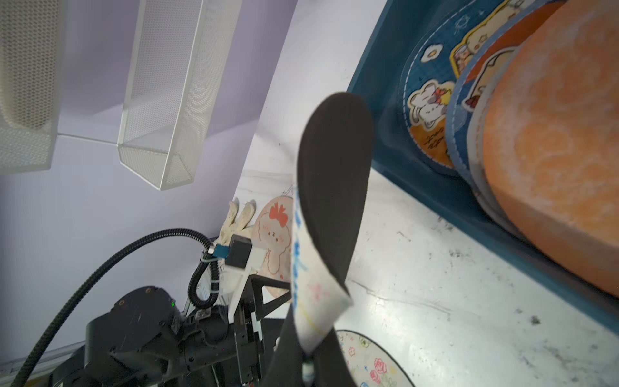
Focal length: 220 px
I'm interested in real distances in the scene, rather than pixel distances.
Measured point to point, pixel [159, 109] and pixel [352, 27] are 0.346 meters apart.
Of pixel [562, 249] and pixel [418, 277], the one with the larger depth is pixel [418, 277].
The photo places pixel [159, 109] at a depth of 0.377 meters.
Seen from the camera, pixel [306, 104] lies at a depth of 0.390 meters.
